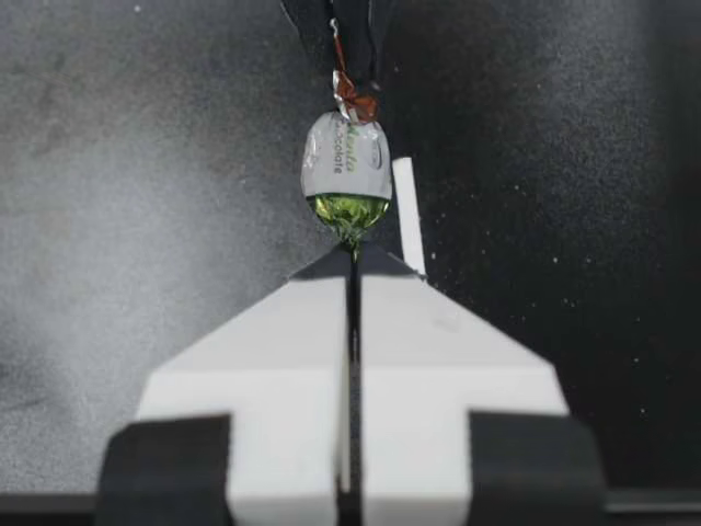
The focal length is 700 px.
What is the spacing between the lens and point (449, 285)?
334 mm

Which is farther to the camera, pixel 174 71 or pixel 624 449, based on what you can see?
pixel 174 71

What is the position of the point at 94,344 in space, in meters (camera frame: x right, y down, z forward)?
(-0.129, 0.036, 0.356)

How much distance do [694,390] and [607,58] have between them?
162 mm

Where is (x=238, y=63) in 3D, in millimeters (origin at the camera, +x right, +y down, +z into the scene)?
(-57, -111, 367)

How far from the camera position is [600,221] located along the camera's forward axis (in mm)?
329

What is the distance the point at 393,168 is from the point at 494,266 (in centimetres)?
7.0

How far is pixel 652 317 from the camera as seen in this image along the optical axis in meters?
0.319

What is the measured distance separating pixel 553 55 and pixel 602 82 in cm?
2.7

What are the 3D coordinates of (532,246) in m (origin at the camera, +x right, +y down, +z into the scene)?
(0.088, -0.013, 0.331)

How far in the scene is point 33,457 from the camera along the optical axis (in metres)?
0.352

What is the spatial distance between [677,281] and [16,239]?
33.2 centimetres

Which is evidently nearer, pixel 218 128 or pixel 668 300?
pixel 668 300

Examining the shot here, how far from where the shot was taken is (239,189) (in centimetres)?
35.7

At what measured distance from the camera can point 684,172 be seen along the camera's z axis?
0.326m

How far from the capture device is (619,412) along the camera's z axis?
315mm

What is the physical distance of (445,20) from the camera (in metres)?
0.355

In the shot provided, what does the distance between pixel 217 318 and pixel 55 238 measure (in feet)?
0.329

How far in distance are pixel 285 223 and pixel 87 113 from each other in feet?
0.419

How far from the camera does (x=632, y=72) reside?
0.337 meters

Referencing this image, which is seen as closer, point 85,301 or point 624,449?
point 624,449
